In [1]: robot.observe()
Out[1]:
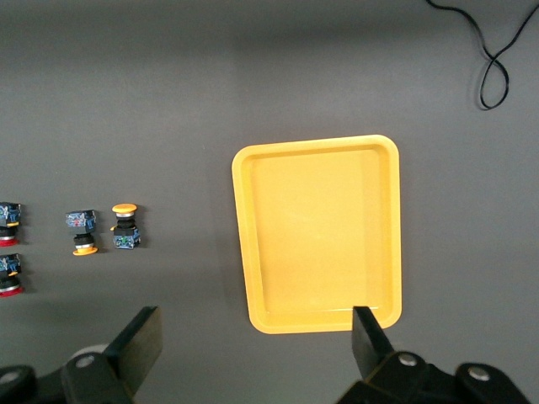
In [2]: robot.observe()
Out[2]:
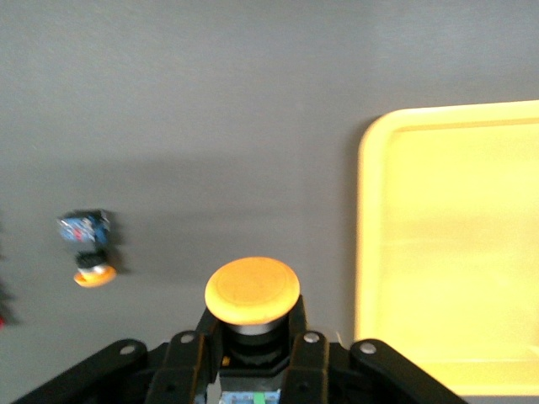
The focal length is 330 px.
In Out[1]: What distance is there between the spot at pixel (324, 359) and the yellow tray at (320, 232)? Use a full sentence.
The spot at pixel (324, 359) and the yellow tray at (320, 232) are 255 millimetres apart.
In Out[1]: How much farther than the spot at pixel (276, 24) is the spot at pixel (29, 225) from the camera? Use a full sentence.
Taking the spot at pixel (276, 24) as the reference, the spot at pixel (29, 225) is farther away by 102 millimetres.
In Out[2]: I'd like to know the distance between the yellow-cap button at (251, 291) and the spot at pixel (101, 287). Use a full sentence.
As the crow flies, the yellow-cap button at (251, 291) to the spot at pixel (101, 287) is 341 millimetres.
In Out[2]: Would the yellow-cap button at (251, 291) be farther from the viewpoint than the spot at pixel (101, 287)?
nope
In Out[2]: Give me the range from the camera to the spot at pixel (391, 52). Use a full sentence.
By my estimate, the spot at pixel (391, 52) is 284 millimetres from the camera.
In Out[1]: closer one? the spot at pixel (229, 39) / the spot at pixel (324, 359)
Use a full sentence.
When the spot at pixel (229, 39) and the spot at pixel (324, 359) are compared by distance to the camera, the closer is the spot at pixel (229, 39).
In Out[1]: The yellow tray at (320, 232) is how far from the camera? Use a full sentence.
The picture puts the yellow tray at (320, 232) at a depth of 567 millimetres.
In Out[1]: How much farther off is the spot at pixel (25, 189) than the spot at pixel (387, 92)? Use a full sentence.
The distance from the camera to the spot at pixel (25, 189) exceeds that to the spot at pixel (387, 92) by 81 millimetres.
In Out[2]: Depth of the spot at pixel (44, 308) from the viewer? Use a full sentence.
From the lens, the spot at pixel (44, 308) is about 414 millimetres away.
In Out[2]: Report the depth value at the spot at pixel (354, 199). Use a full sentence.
The range from the camera to the spot at pixel (354, 199) is 334 millimetres.
